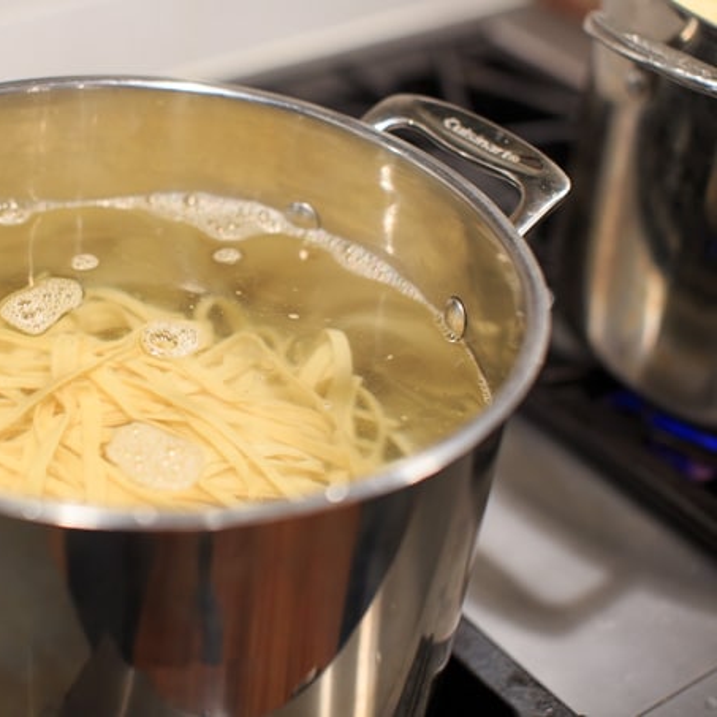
Question: Say which is nearer to the lens: the pot handle at x=480, y=149 or the pot rim at x=140, y=518.
Answer: the pot rim

